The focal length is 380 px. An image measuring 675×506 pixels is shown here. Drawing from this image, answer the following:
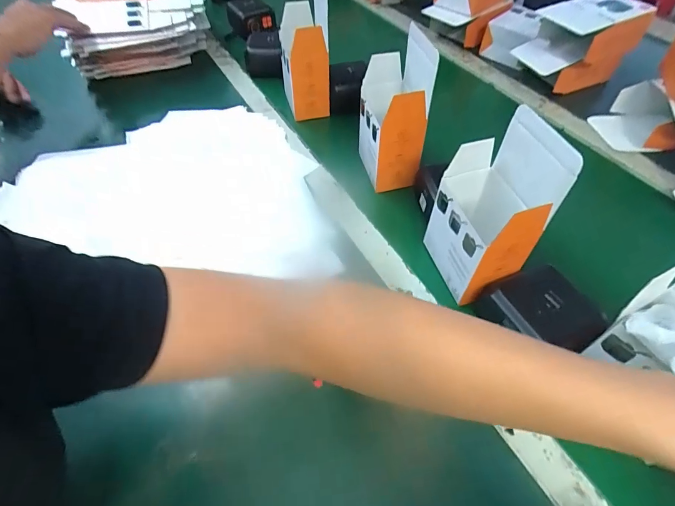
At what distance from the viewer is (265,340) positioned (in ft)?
0.817

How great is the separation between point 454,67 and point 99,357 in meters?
0.842

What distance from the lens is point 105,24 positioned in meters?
0.721

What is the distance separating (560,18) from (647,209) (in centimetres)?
40.7

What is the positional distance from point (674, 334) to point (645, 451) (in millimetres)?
117

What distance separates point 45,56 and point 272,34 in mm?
419

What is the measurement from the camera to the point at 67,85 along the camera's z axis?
2.329ft

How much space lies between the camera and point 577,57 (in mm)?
627

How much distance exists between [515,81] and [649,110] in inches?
9.00

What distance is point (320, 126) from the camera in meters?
0.692

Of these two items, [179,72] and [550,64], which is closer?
[550,64]

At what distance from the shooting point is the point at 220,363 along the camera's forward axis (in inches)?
9.79

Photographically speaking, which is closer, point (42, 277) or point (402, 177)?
point (42, 277)

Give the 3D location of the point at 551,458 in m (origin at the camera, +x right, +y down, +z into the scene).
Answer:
(0.186, 0.179, 0.328)

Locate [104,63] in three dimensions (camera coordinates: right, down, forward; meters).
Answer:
(-0.453, -0.368, 0.730)

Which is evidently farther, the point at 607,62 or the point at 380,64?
the point at 607,62

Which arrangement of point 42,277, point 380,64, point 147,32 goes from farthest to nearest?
point 147,32, point 380,64, point 42,277

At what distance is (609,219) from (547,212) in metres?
0.598

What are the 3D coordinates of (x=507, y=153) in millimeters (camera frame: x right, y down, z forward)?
(173, -101, 383)

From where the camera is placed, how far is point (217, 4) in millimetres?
1023

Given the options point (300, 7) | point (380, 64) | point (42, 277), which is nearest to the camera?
point (42, 277)

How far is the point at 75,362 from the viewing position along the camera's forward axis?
0.212 metres

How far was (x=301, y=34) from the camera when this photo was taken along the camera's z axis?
1.774 feet
